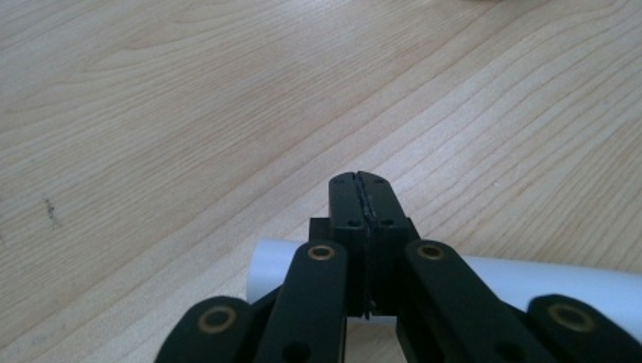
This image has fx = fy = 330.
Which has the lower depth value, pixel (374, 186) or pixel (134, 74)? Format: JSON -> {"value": "pixel (374, 186)"}
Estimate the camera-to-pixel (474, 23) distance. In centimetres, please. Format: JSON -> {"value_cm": 17.0}
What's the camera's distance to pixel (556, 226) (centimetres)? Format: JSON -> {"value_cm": 13.2}
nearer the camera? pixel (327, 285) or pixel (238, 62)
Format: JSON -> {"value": "pixel (327, 285)"}
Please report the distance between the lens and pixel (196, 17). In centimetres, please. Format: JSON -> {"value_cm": 17.9}
